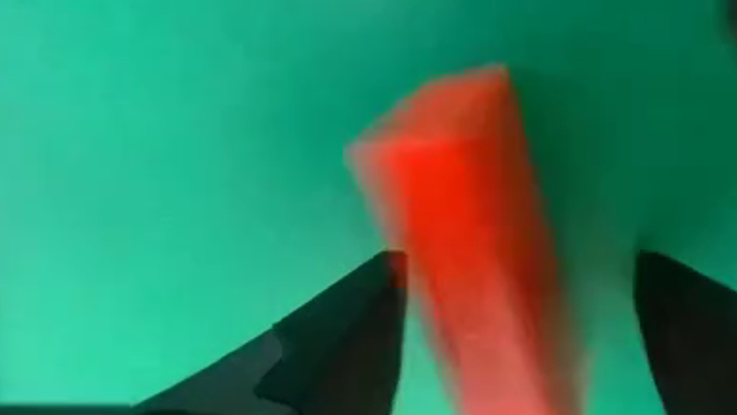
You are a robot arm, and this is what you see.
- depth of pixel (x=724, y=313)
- 7.3 cm
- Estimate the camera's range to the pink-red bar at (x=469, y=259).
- 9.2 cm
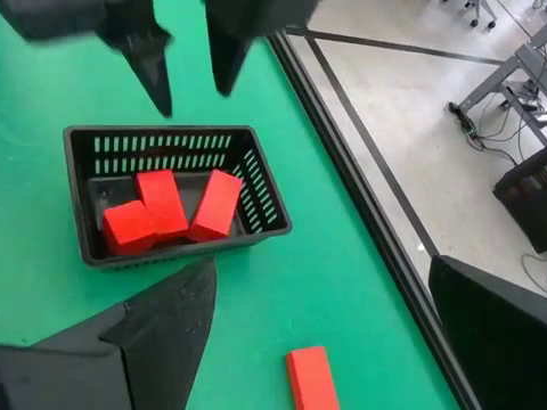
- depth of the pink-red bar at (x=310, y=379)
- 27.1 cm
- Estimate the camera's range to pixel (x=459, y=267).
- 9.2 cm
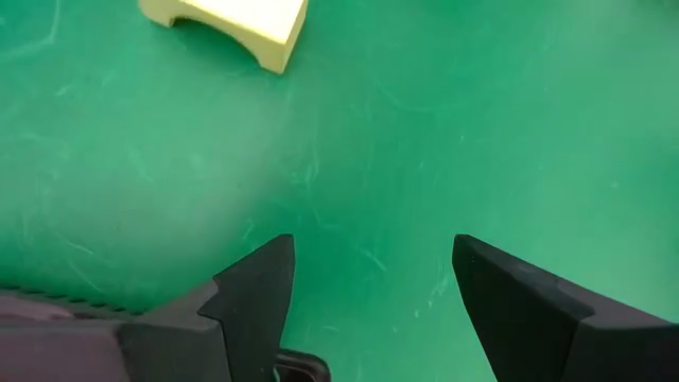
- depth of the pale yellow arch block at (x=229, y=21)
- 14.1 cm
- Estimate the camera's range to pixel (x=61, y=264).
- 14.4 cm
